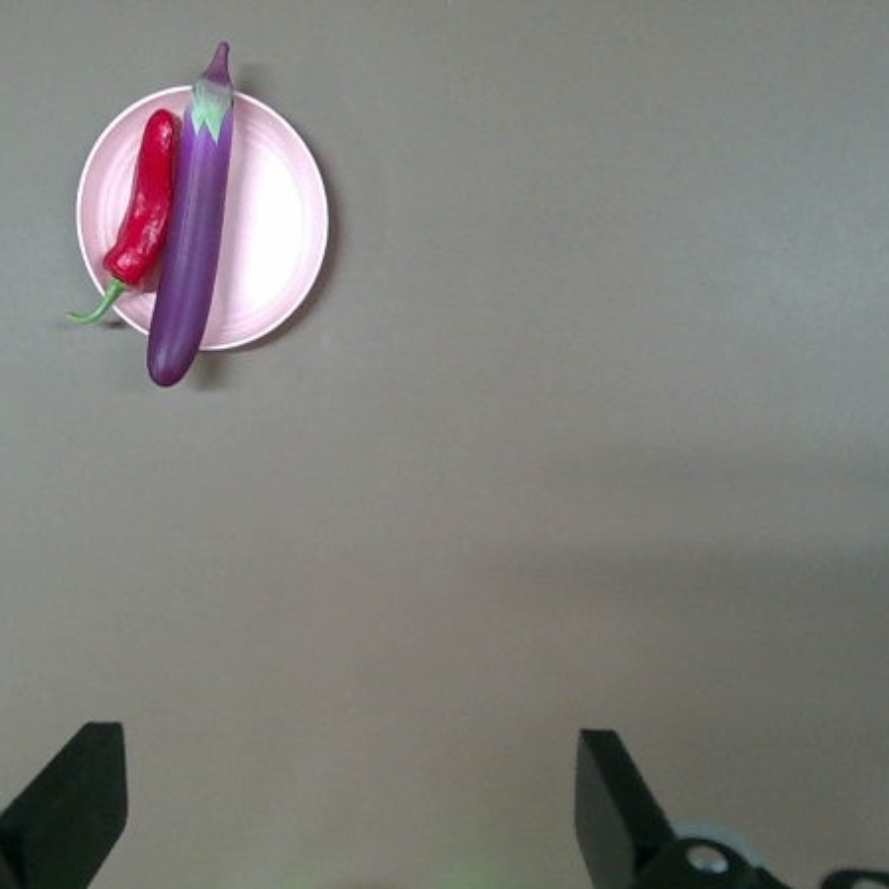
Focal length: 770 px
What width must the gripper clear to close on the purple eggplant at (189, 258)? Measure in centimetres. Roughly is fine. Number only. 4
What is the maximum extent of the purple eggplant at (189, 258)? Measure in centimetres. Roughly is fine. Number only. 25
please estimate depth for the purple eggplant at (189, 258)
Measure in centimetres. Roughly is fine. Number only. 57
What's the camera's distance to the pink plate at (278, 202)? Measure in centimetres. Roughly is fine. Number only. 61
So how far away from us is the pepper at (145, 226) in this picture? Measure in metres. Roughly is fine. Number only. 0.58
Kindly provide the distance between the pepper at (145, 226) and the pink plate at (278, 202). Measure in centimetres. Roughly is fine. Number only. 10
